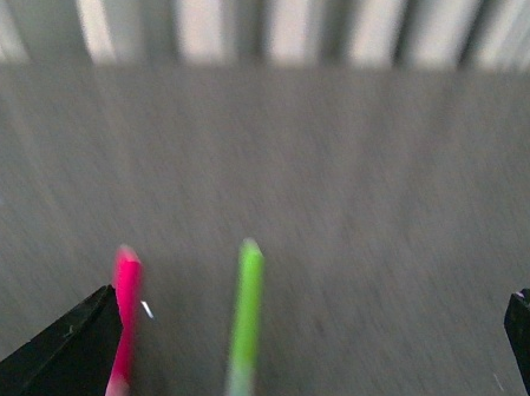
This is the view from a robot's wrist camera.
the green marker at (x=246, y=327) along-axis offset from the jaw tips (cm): 17
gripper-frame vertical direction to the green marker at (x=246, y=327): down
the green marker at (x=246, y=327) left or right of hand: left
